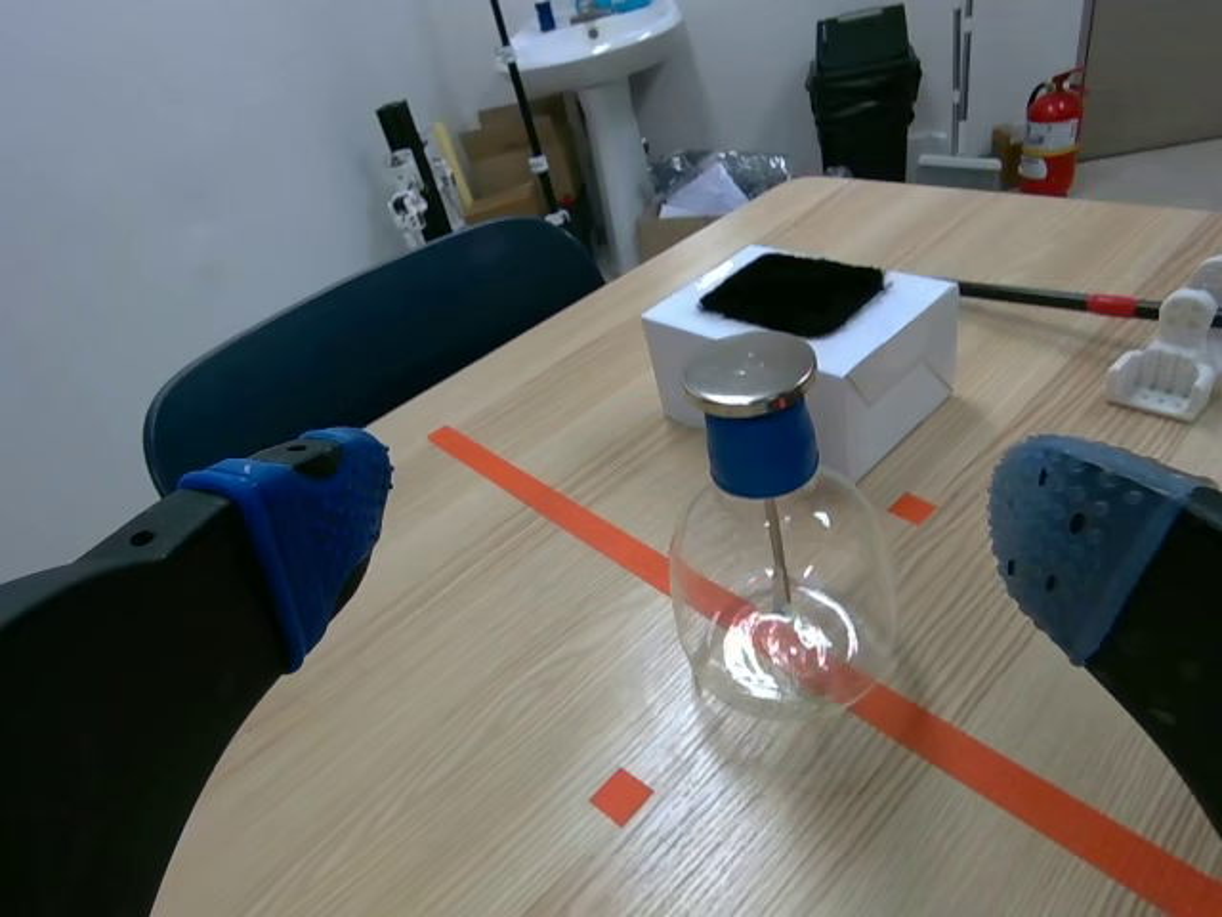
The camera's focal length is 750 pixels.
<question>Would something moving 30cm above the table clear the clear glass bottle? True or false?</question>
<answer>true</answer>
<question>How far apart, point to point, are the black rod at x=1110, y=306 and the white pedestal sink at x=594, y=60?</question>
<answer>202.7cm</answer>
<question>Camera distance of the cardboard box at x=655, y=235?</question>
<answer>229.6cm</answer>
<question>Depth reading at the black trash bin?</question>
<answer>213.0cm</answer>
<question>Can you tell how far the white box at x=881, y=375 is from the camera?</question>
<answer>40.8cm</answer>
